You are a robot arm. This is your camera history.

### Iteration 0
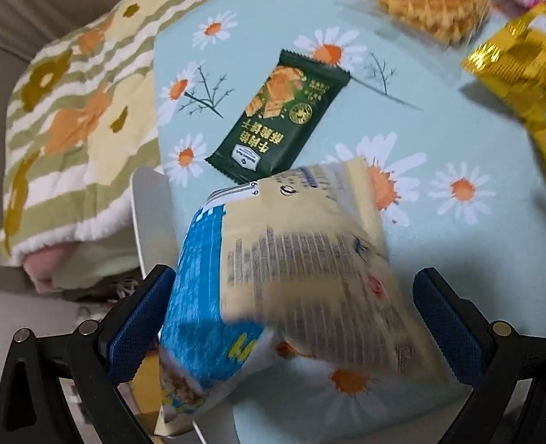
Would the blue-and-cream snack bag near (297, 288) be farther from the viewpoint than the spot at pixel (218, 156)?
no

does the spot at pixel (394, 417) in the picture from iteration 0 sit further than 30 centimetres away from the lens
no


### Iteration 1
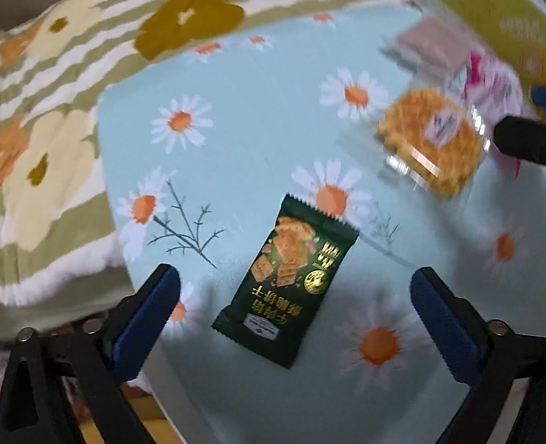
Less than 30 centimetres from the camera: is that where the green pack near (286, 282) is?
yes

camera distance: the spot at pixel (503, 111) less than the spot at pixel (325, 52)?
yes

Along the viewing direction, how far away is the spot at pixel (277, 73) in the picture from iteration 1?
21.7 centimetres


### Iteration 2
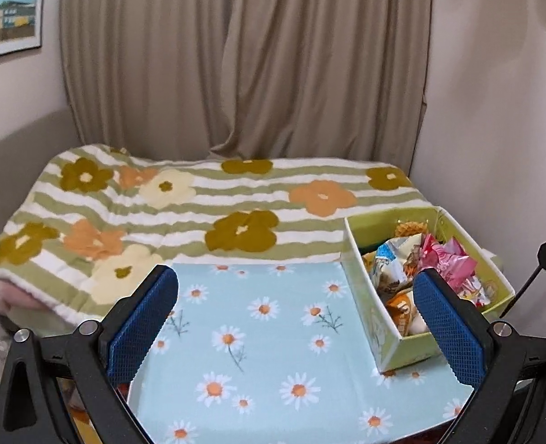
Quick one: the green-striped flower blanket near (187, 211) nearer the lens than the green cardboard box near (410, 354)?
no

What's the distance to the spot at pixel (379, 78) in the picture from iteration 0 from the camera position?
15.2 centimetres

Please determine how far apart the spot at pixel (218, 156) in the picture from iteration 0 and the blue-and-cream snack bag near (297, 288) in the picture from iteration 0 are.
12.3 centimetres

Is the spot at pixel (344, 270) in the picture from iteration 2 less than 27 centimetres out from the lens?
no

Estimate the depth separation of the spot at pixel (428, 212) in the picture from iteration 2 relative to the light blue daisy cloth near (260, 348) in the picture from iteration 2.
12.8 centimetres

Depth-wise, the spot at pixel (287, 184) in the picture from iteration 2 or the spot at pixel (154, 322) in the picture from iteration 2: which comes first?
the spot at pixel (154, 322) in the picture from iteration 2

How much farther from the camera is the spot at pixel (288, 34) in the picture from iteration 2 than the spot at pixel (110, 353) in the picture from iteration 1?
114.2 centimetres

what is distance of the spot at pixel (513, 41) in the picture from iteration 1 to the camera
15.4 centimetres

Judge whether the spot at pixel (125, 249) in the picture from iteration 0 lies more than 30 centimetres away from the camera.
yes

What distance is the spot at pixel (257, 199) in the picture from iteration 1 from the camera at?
18.8 centimetres

